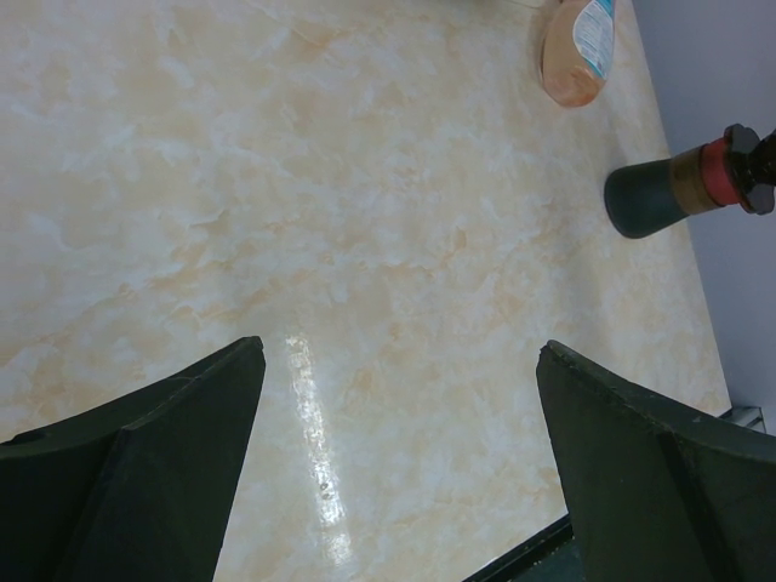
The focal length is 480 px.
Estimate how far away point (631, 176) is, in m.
0.545
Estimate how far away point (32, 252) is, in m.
0.261
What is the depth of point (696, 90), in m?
0.681
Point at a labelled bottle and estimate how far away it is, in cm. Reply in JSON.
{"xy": [577, 51], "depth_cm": 49.6}
